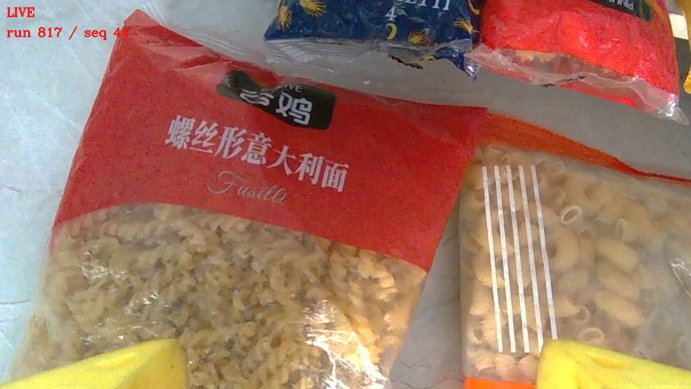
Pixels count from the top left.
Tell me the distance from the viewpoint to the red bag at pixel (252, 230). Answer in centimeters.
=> It's 17.2 centimetres away.
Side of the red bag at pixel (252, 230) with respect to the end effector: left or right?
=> The answer is left.
